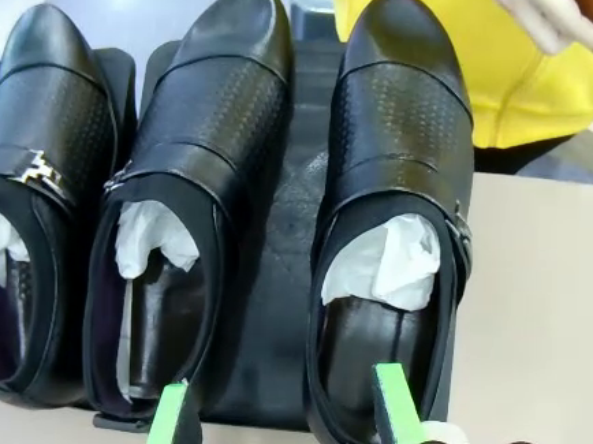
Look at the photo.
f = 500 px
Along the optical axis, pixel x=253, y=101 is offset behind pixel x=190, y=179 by 4.8 cm.
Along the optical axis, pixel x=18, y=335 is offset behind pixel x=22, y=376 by 4.9 cm.
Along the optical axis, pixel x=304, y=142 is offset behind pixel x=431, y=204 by 10.7 cm.
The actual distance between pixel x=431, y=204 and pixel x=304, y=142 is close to 12.7 cm.
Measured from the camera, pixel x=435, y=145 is 23.1 cm away.
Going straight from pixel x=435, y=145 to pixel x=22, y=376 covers 23.2 cm.
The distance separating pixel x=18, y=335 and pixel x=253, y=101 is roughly 19.5 cm.
